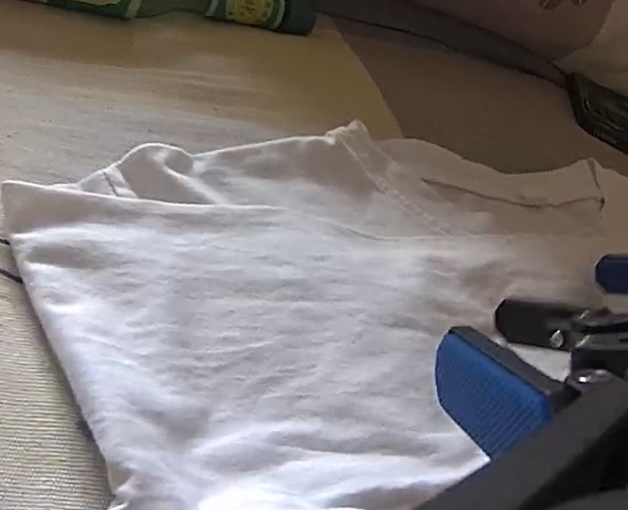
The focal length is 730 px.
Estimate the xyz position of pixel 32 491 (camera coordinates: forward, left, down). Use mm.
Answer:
(180, 74, 66)

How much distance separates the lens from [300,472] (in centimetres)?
21.2

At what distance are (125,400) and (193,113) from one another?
6.76 inches

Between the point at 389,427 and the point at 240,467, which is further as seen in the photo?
the point at 389,427

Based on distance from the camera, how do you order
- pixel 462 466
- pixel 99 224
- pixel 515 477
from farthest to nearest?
1. pixel 99 224
2. pixel 462 466
3. pixel 515 477

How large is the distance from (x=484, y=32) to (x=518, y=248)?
23.6cm

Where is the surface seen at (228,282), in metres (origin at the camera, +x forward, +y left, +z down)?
(0.258, 0.030, 0.010)

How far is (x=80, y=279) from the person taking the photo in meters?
0.235

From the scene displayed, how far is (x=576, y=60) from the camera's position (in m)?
0.532

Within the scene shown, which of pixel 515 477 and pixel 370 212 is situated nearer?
pixel 515 477

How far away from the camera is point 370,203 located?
0.331 m

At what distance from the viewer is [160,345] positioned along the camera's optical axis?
22.9 cm

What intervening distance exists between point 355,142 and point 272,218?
82mm

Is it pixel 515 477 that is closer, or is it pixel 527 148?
pixel 515 477

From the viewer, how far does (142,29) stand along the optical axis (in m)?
0.381

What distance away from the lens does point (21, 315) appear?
0.722 ft

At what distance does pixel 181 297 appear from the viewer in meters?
0.247

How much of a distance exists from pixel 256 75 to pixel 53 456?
0.251 metres

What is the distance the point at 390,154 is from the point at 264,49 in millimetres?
107

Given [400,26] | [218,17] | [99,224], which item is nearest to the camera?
[99,224]

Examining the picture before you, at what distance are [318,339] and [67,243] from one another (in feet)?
0.307

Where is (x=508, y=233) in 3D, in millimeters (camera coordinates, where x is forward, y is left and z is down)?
(351, -97, -9)

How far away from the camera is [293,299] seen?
263mm
